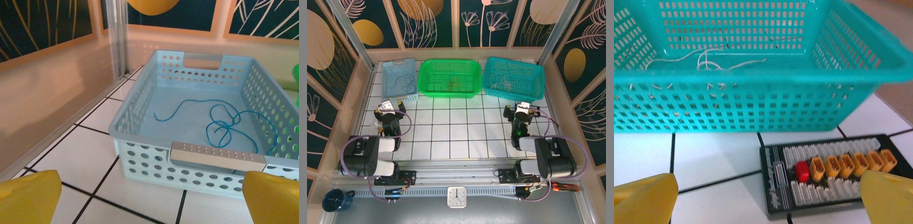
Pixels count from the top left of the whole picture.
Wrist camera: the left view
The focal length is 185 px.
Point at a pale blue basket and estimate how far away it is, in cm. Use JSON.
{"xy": [140, 107], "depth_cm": 29.9}
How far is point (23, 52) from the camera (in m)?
0.289
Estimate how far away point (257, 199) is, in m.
0.083
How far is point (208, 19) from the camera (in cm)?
42.5
